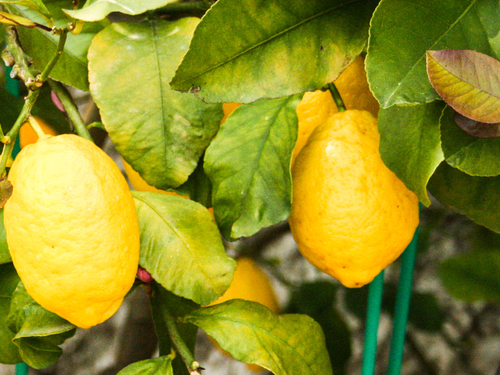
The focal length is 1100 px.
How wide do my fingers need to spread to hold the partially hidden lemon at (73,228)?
about 6.1 cm
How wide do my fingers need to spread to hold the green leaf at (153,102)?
about 5.9 cm
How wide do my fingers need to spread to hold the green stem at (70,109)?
about 0.6 cm
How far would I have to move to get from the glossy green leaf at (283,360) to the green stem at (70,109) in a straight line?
about 16.6 cm
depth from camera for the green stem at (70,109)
about 55.8 cm
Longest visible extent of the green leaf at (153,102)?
about 8.5 cm
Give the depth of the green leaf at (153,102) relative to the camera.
about 54.3 cm
